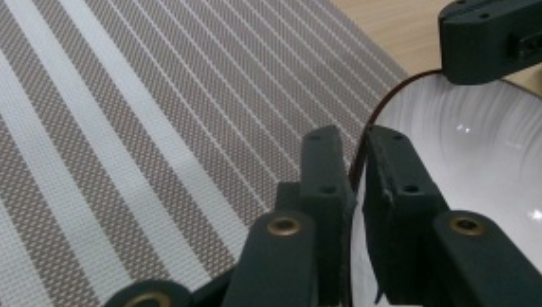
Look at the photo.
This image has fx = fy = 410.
So how far away from us is the point at (x=429, y=245) in this picture? Give it in centimetres. Round it. Leave out the unit.
Answer: 7
depth of the point at (x=378, y=10) relative to the point at (x=122, y=133), how much more
Give it in centimetres. Round it. Leave out the unit.
Answer: 11
From the camera, how far is the point at (x=469, y=306)? Give it in centimetres. Round it. Leave out the unit.
Answer: 5
Can you tell how far the point at (x=93, y=275) is from the camera? Give it in centimetres. Round it. Leave out the unit.
Answer: 15
From where this photo was taken, how far away is the point at (x=499, y=95)? Give it in centimetres. Round it. Leave out the unit.
Answer: 18
